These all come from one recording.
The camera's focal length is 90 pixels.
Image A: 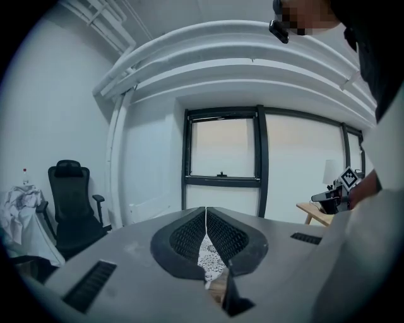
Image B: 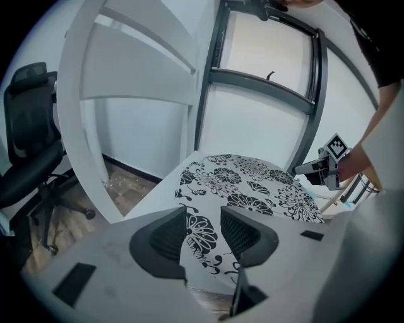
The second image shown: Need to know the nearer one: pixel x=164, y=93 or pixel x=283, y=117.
Of pixel x=164, y=93 and pixel x=283, y=117, nearest the camera position is pixel x=164, y=93.
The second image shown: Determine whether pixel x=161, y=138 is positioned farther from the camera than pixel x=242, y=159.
Yes.
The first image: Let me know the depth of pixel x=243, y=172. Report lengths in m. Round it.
From where the picture was taken, pixel x=243, y=172 is about 1.01 metres away.
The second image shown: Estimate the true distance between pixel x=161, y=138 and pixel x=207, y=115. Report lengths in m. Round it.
Measured point to point, pixel x=161, y=138 and pixel x=207, y=115 are 0.41 metres apart.
